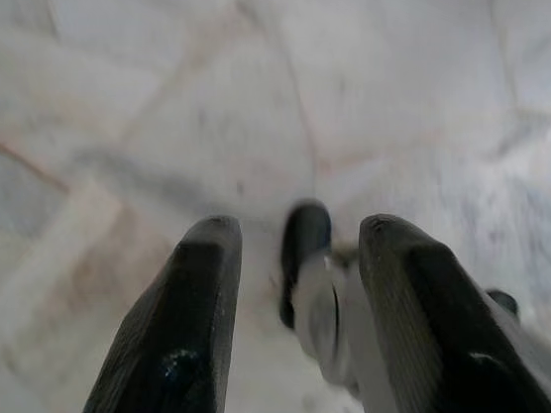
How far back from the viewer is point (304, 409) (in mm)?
643

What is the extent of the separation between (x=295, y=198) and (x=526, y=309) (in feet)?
1.378

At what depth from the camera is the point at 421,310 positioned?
0.064 meters

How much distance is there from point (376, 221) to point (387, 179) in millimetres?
550

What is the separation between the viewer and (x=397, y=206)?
632 millimetres

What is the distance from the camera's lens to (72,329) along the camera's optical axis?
0.653 meters

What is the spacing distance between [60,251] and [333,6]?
585 mm

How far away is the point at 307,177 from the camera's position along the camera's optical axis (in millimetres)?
626

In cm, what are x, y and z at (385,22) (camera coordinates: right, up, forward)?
(17.1, 28.9, 61.5)

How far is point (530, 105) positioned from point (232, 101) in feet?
1.557

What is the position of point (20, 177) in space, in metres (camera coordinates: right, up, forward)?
(-0.413, 0.047, 0.636)

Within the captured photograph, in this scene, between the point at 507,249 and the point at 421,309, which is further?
the point at 507,249

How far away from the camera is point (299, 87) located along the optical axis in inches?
24.36

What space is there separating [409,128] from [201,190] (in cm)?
34.2

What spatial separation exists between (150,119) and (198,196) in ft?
0.470

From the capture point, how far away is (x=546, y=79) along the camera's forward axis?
24.78 inches

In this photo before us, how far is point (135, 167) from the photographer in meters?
0.628

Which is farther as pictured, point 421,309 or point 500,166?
point 500,166

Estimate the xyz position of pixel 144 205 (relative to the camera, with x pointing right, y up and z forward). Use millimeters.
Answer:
(-209, 3, 633)

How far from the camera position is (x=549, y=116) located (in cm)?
63.3

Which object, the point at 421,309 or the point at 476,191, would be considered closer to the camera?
the point at 421,309
